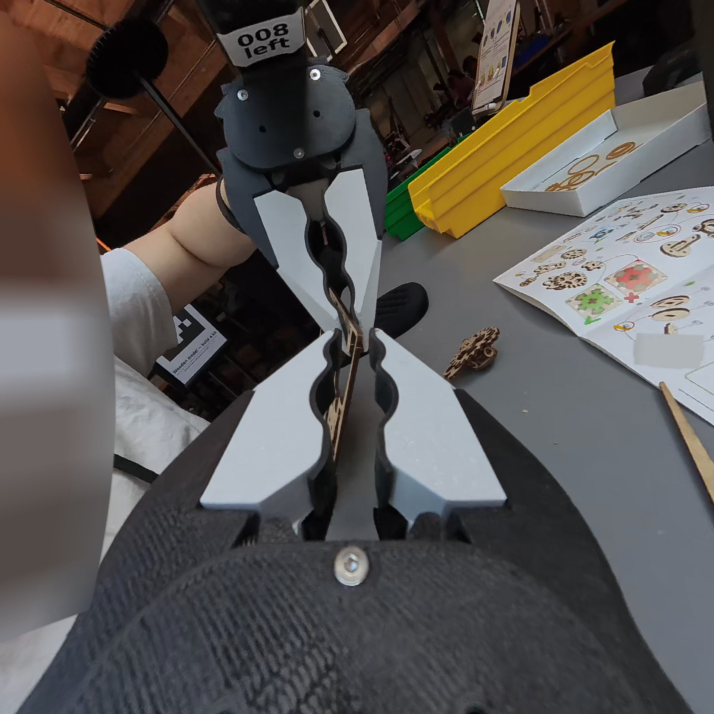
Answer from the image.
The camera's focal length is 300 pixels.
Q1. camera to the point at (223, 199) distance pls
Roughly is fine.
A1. It's 31 centimetres away.

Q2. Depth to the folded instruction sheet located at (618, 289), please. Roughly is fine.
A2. It's about 22 centimetres away.

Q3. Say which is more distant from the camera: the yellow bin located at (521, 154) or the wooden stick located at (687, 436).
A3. The yellow bin, I'd say.

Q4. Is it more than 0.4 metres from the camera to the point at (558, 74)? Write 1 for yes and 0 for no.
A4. 1

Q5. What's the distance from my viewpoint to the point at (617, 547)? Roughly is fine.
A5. 13 centimetres or so.

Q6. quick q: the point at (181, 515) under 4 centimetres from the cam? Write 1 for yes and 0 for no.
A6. 0

